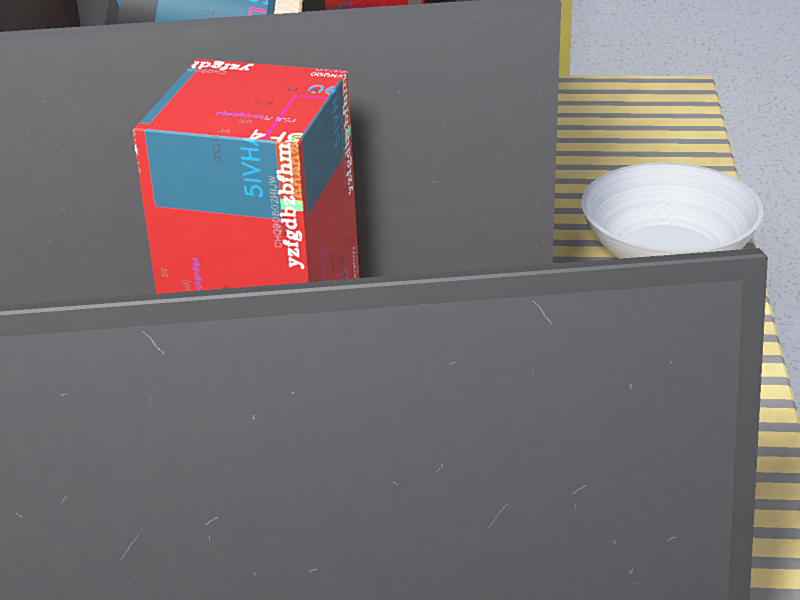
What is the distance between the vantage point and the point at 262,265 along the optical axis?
64.1cm

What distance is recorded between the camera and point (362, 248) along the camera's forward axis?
0.769 m

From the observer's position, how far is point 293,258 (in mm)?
635

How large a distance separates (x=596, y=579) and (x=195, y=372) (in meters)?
0.179

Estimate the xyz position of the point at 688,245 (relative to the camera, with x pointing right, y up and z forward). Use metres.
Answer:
(0.186, 0.035, 0.922)

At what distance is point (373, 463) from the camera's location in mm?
534

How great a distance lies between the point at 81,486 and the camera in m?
0.527

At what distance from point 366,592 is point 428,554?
29mm

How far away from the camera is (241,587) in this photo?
1.801 ft

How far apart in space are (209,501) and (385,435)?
70 mm

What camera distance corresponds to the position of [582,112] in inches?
43.18

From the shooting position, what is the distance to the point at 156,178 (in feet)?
2.066

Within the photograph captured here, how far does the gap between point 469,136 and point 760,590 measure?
266 millimetres

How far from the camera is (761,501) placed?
28.45 inches

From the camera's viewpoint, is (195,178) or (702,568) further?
(195,178)

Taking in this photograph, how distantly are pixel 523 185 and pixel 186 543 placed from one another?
0.303 meters

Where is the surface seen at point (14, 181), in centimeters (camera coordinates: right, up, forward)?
(-19.6, 6.0, 72.7)

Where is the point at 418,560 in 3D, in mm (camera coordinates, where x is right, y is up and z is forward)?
(7, -100, 551)

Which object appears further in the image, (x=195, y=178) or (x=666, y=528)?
(x=195, y=178)

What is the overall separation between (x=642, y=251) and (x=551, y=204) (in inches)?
4.70
